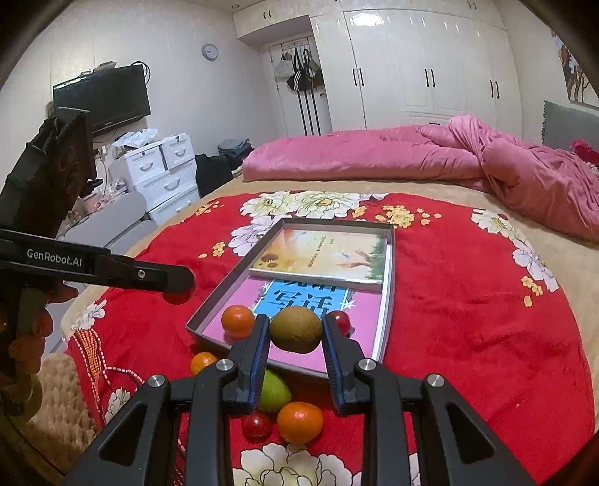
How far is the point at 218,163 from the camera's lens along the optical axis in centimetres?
160.5

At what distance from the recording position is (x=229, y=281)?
330 mm

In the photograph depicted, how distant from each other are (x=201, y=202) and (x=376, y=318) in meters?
0.752

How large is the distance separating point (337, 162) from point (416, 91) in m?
2.110

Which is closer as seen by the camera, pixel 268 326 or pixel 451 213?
pixel 268 326

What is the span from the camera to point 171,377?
223 millimetres

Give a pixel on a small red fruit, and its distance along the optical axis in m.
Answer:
[257, 424], 0.168 m

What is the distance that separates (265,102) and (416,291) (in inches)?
136.22

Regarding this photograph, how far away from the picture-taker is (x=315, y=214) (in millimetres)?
507

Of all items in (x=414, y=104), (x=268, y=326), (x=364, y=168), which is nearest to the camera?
(x=268, y=326)

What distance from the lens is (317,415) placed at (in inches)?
6.41

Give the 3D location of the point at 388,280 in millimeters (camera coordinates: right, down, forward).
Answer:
(126, 26, 298)

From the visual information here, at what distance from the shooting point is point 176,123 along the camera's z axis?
159.0 centimetres

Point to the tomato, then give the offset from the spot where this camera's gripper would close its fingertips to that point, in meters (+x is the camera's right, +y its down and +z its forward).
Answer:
(176, 297), offset (-0.087, -0.011, 0.017)

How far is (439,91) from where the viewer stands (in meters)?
1.573

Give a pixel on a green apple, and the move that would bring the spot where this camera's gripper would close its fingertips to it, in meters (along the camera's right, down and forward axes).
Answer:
(275, 393), offset (-0.020, 0.081, 0.052)

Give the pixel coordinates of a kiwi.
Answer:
(297,329)

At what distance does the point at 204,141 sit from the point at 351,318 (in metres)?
2.340

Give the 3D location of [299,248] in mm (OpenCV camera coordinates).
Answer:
(4, -23, 398)

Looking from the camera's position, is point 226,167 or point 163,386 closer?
point 163,386

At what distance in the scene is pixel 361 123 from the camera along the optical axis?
219.4cm
